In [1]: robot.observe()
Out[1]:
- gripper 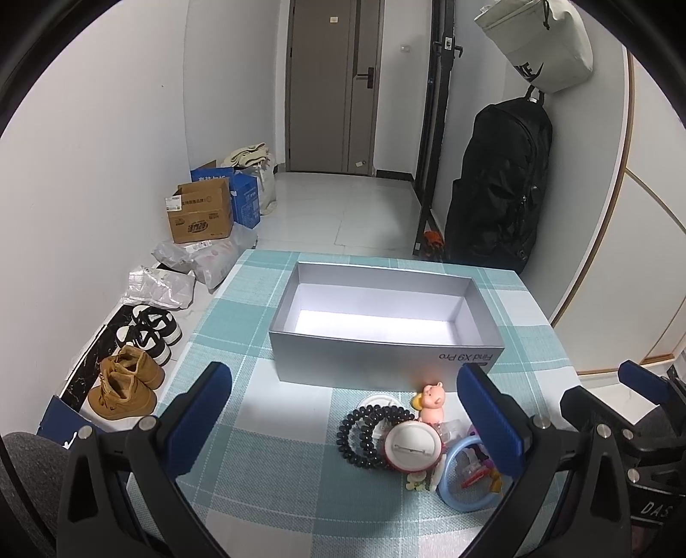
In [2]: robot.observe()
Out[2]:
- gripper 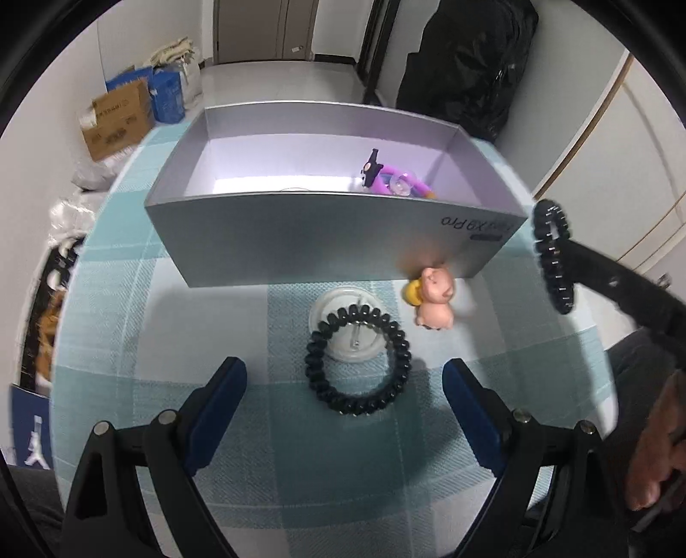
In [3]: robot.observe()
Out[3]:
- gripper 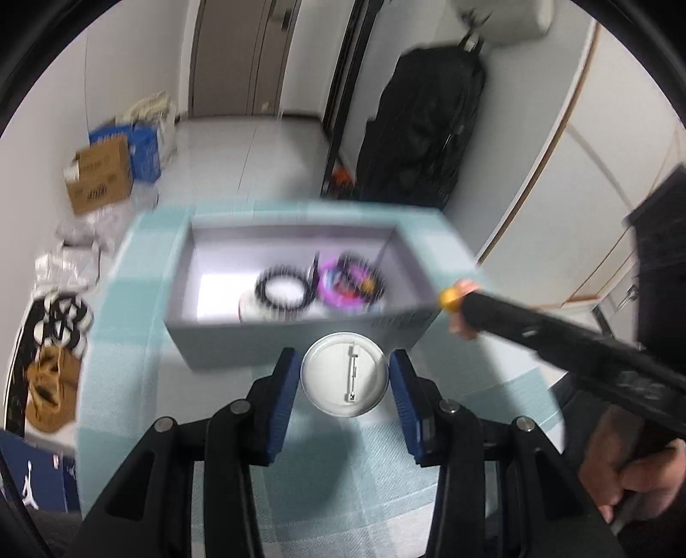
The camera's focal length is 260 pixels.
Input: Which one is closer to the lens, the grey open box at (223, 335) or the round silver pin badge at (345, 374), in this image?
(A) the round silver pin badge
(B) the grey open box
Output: (A) the round silver pin badge
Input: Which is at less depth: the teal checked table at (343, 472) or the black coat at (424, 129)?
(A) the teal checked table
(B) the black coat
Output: (A) the teal checked table
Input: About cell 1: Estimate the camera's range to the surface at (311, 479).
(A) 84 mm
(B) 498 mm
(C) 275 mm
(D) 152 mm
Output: (D) 152 mm
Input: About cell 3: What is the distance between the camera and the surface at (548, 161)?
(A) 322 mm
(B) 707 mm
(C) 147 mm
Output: (A) 322 mm
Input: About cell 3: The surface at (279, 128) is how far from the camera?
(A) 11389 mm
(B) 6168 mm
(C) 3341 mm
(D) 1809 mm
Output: (D) 1809 mm
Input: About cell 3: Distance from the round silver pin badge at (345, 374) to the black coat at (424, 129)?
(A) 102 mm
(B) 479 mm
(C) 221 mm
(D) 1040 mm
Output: (B) 479 mm
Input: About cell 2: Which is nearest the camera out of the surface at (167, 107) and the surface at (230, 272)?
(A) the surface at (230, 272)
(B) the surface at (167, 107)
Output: (A) the surface at (230, 272)
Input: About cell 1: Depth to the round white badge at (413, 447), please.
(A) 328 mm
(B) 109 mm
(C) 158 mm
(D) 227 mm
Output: (C) 158 mm
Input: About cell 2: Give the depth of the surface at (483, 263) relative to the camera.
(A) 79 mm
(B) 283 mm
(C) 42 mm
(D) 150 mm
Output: (D) 150 mm
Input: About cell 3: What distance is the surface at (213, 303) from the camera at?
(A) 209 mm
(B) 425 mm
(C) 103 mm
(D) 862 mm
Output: (A) 209 mm
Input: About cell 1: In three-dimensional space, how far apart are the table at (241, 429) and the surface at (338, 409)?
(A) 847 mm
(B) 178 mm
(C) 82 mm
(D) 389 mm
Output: (C) 82 mm
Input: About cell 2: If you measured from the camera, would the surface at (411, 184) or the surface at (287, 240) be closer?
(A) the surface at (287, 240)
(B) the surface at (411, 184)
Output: (A) the surface at (287, 240)
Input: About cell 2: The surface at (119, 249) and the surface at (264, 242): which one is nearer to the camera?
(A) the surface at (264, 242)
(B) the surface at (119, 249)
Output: (A) the surface at (264, 242)
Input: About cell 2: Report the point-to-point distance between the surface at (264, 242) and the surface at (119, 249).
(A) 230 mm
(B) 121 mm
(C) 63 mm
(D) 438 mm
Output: (B) 121 mm
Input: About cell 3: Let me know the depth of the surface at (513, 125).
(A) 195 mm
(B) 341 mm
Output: (B) 341 mm
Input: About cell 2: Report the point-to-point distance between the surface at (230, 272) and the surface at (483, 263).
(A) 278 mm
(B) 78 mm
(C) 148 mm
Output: (C) 148 mm
